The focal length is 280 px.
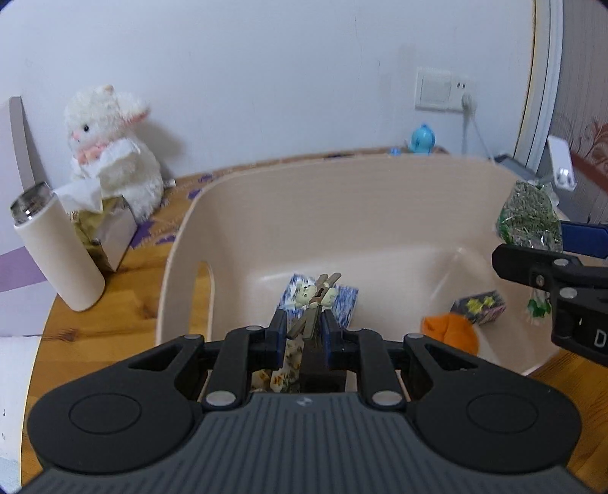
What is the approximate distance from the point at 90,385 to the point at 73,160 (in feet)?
1.446

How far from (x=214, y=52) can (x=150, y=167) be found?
21.9 cm

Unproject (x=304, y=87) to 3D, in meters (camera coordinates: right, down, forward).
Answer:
(0.000, -0.285, 0.446)

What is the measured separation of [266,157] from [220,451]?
52.8 cm

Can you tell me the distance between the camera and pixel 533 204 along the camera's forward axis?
11.4 cm

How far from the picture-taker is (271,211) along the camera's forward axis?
25.3cm

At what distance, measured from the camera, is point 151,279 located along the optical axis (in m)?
0.305

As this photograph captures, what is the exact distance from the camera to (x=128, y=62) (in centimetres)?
32.9

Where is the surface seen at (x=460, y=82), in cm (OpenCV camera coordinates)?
(34.3, -36.5, 47.6)

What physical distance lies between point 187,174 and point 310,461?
21.43 inches

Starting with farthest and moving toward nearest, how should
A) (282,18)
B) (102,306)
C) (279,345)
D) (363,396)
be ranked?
(282,18) → (102,306) → (279,345) → (363,396)

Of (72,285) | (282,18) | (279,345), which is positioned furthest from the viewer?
(282,18)

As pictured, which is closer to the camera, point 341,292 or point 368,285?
point 341,292

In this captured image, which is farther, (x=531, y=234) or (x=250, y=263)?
(x=250, y=263)

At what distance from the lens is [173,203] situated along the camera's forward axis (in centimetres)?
43.2

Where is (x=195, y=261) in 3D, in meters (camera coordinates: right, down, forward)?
(-0.074, 0.009, 0.184)

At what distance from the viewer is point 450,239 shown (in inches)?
11.90

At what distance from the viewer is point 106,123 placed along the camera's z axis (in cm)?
30.7

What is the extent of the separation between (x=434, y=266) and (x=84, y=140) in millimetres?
499

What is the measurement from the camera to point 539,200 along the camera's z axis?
0.112 m

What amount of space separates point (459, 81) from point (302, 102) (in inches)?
14.12

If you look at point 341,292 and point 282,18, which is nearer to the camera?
point 341,292

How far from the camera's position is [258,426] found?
5.1 centimetres
